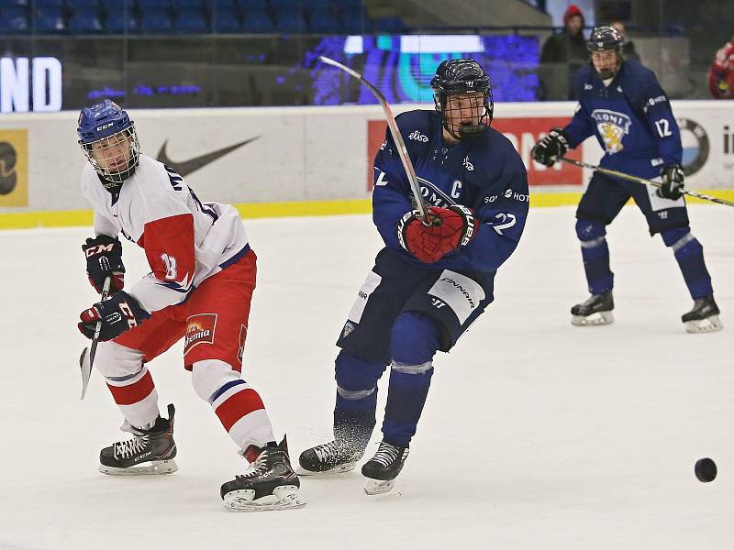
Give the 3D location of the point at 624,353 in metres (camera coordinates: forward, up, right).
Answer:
(10.23, -0.28, 0.93)

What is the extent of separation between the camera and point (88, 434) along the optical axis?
785cm

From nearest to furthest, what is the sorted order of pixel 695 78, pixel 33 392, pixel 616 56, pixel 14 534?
pixel 14 534
pixel 33 392
pixel 616 56
pixel 695 78

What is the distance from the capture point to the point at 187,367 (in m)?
6.37

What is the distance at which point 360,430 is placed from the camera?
704 centimetres

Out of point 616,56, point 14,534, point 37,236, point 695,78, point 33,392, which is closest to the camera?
point 14,534

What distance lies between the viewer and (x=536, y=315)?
38.7 ft

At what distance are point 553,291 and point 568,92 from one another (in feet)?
24.5

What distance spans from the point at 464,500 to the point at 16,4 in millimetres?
12673

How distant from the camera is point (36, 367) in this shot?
971cm

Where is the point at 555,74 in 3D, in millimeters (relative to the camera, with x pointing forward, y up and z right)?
(20359, 1438, 1352)

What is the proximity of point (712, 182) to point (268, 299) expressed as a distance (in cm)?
759

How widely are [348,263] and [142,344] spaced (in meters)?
7.75

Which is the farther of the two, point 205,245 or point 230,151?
point 230,151

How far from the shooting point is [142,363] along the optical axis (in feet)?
22.6

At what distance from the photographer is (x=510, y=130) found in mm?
19062

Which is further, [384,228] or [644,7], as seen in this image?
[644,7]

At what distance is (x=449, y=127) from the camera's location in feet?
22.1

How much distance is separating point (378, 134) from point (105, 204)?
11.7 m

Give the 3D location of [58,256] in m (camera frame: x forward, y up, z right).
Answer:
(14.86, 0.10, -1.62)

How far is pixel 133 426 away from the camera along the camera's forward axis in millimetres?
7098

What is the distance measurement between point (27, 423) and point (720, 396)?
2.15m

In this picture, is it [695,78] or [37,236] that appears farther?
[695,78]
